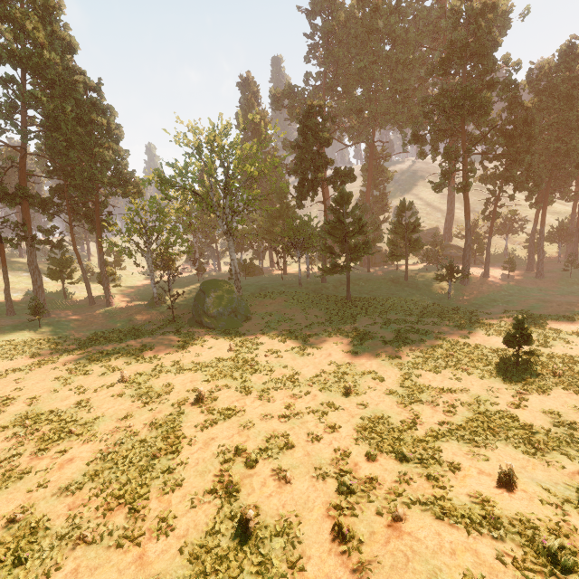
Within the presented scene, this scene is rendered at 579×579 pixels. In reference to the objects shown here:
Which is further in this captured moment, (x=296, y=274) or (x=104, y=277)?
(x=296, y=274)

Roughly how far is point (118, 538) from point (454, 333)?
27.3 metres

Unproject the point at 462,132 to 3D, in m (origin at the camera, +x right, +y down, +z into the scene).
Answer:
(22.44, -20.33, 37.50)

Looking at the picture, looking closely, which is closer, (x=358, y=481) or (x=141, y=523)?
(x=141, y=523)

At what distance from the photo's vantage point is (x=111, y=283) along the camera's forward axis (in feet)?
193

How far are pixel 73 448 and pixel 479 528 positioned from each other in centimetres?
1628

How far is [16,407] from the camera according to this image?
17.0 metres

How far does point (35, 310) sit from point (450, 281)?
48.9 m

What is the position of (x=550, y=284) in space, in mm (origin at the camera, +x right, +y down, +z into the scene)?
(37218, -710, 41281)

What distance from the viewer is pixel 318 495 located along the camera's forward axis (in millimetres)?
10602

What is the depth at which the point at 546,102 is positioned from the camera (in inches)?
1542

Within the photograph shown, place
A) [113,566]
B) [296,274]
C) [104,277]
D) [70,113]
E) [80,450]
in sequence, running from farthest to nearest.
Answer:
[296,274]
[104,277]
[70,113]
[80,450]
[113,566]

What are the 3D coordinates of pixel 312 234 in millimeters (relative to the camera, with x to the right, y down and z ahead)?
(2891, -6859, 36281)

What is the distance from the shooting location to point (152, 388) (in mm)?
18719

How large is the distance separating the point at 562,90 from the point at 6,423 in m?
63.5

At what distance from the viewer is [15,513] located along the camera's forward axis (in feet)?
33.7

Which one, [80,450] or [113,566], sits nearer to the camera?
[113,566]

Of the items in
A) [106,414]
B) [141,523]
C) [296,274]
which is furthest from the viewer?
[296,274]

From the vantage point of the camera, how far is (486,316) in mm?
30703

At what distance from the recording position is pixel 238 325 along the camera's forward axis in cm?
3244

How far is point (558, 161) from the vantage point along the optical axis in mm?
40562

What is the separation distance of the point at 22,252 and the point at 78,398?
7170 centimetres

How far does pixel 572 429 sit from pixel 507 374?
5.67 m
